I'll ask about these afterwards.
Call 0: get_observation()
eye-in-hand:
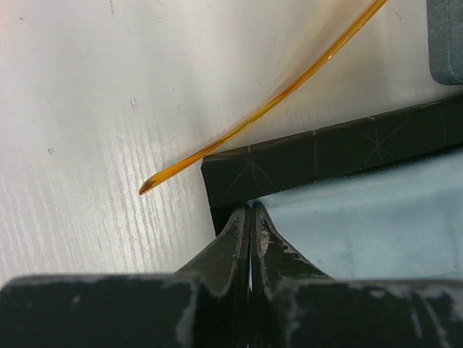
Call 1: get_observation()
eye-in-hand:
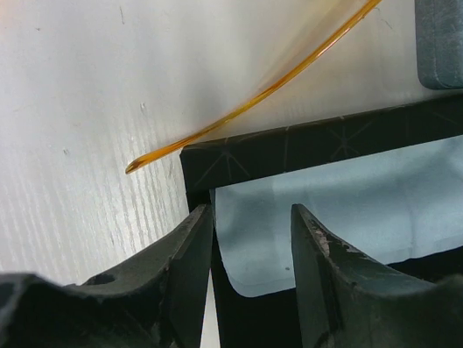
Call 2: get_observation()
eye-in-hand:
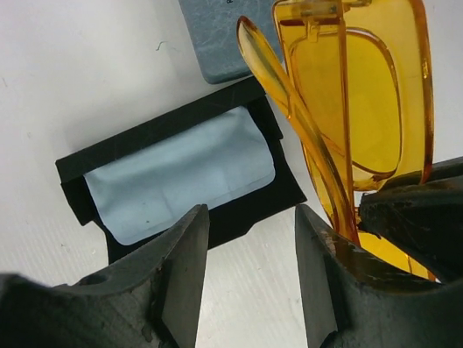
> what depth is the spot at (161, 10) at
10.7 inches.
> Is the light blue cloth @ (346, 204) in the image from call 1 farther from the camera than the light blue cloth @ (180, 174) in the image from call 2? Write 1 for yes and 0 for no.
0
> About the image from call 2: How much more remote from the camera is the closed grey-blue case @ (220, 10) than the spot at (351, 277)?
6.6 inches.
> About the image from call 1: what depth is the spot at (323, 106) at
6.9 inches.
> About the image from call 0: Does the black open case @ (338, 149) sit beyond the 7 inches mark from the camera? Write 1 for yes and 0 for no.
0
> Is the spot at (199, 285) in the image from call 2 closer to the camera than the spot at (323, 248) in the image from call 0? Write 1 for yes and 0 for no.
1
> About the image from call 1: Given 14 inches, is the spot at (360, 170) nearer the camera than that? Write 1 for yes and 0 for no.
1
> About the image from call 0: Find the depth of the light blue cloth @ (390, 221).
6.2 inches.
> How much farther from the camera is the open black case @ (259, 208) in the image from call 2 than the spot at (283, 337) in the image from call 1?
3.8 inches.
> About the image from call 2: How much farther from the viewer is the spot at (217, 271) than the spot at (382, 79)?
8.2 inches.
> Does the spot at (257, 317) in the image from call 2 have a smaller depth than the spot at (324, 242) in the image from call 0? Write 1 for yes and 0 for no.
0
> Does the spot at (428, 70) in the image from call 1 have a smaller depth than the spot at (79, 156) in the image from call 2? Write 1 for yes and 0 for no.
1
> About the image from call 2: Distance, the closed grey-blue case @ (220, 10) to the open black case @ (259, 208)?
5.7 inches.
